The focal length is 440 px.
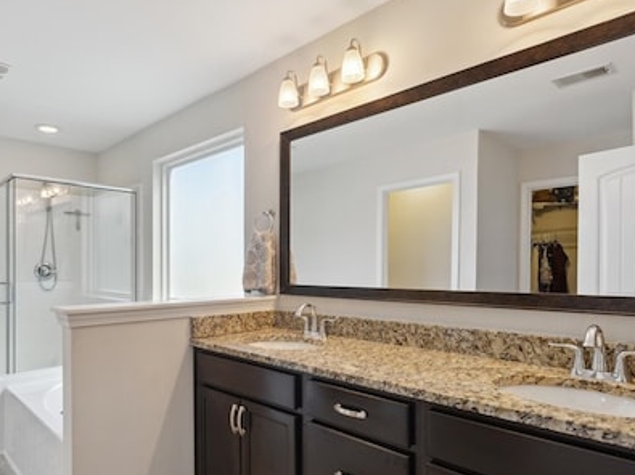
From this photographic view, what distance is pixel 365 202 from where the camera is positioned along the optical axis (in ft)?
6.95

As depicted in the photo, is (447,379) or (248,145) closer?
(447,379)

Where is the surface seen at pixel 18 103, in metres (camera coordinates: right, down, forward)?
(-2.08, -0.93, 2.87)

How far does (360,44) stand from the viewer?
2159 millimetres

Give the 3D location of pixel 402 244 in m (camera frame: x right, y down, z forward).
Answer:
(0.36, 0.04, 1.97)

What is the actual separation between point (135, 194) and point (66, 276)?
89 centimetres

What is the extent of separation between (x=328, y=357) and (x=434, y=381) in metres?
0.44

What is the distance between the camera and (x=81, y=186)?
340 centimetres

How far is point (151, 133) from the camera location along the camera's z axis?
11.3 feet

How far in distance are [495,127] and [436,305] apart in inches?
28.2

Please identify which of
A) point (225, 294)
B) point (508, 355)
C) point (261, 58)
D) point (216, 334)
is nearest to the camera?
point (508, 355)

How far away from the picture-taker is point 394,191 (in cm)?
202

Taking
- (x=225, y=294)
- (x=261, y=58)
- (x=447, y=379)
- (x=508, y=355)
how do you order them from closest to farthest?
(x=447, y=379)
(x=508, y=355)
(x=261, y=58)
(x=225, y=294)

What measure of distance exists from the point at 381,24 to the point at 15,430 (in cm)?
293

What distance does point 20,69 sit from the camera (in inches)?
95.0

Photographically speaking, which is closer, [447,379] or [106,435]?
[447,379]

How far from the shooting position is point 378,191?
6.80 ft

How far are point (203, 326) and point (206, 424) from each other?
44 cm

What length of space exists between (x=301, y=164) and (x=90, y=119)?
1.95m

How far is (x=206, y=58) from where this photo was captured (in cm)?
243

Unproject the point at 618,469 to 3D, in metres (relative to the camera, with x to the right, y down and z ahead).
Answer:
(0.62, 0.49, 0.95)

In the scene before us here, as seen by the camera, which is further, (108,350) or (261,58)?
(261,58)

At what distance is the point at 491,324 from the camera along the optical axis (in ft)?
5.60
